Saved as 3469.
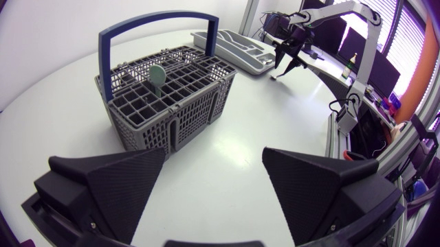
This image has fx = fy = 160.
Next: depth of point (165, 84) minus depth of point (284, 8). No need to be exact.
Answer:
Roughly -150cm.
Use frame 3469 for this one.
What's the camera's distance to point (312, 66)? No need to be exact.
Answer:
Roughly 96cm.
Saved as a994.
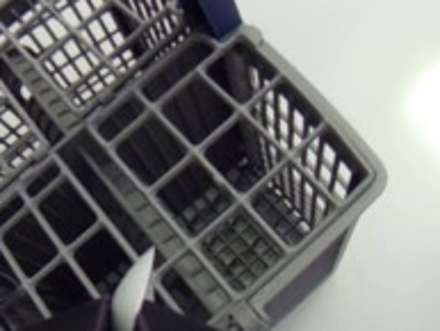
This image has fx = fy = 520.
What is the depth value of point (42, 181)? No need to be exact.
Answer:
Roughly 15cm.
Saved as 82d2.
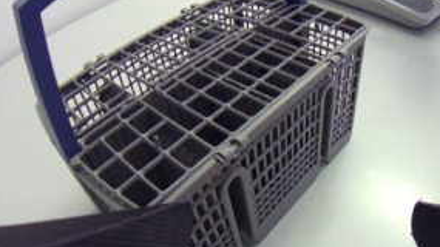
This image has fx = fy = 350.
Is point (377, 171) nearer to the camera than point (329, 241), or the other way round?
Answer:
Point (329, 241).
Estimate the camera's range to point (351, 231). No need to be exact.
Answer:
Roughly 25cm.
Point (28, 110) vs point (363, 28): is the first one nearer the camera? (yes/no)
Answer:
No.
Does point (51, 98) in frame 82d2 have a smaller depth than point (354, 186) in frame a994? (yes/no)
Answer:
No.
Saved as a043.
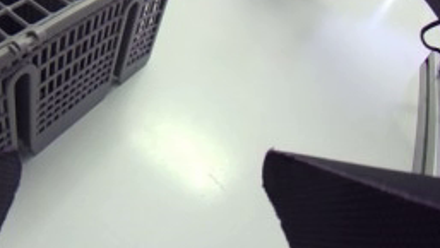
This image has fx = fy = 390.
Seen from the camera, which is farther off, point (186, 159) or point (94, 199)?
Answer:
Point (186, 159).
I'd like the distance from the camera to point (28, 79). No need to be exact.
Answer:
Roughly 19cm.
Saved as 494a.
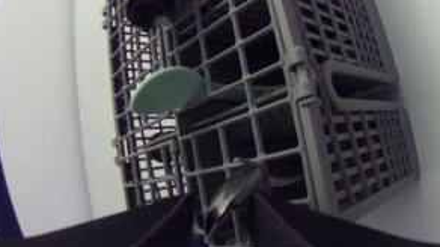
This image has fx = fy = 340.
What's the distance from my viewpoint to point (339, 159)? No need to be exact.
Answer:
Roughly 12cm.
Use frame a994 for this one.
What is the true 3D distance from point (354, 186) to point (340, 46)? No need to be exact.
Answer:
Roughly 17cm.
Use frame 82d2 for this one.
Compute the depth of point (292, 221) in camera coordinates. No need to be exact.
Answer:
Roughly 27cm.
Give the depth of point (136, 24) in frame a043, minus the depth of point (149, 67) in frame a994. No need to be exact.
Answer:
11cm.
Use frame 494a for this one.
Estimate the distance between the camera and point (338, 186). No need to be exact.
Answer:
Roughly 12cm.
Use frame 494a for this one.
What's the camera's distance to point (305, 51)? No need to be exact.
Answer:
Roughly 11cm.
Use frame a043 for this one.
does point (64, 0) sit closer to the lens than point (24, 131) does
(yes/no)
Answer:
Yes.
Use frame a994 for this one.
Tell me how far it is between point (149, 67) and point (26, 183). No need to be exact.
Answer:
Roughly 5cm.
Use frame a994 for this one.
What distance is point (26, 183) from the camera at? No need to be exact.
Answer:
Roughly 14cm.
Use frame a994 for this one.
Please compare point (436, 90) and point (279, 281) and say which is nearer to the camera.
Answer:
Point (279, 281).
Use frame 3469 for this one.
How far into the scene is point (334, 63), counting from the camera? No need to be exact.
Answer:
Roughly 144cm.
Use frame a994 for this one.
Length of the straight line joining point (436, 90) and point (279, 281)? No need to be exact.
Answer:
Roughly 19cm.
